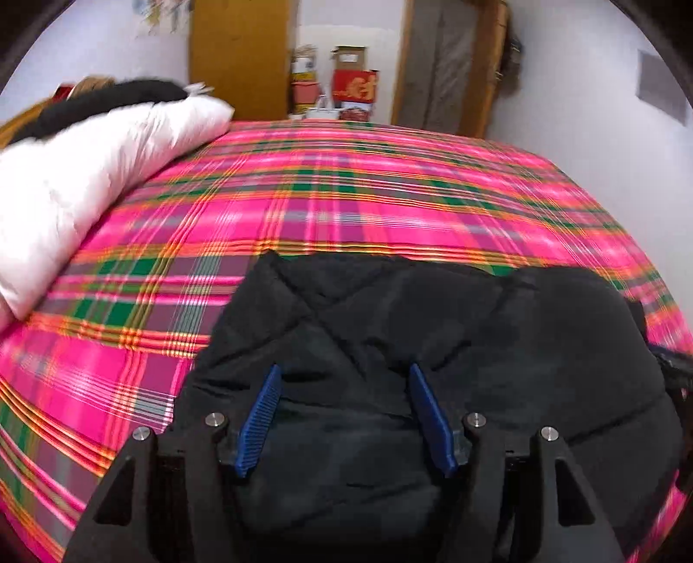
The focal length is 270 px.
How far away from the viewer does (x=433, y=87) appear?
79.17 inches

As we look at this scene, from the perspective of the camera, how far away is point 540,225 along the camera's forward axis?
42.2 cm

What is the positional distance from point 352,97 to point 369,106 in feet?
0.590

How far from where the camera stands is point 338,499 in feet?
0.255

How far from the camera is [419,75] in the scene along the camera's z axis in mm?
1913

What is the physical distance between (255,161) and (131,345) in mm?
482

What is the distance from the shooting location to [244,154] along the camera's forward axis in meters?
0.568

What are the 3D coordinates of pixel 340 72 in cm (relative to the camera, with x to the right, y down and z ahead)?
(-2.1, -192.5, 167.1)

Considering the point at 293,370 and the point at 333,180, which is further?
the point at 333,180

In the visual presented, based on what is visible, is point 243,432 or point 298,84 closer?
point 243,432

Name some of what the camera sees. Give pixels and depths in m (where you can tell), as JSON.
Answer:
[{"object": "white puffy coat", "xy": [86, 173]}, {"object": "black quilted jacket", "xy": [455, 338]}, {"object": "wooden wardrobe", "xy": [238, 56]}, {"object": "door", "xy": [442, 65]}, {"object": "pink plaid cover", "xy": [347, 194], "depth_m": 0.409}, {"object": "black garment", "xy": [108, 104]}]

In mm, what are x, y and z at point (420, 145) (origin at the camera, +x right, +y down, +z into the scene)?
(238, -466, 694)

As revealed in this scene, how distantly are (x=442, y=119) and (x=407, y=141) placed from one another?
233.7 cm

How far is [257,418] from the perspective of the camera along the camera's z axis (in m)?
0.079

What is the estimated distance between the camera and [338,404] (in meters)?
0.112

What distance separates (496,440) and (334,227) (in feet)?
1.032

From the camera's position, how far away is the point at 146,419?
0.158m

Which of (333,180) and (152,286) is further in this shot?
(333,180)
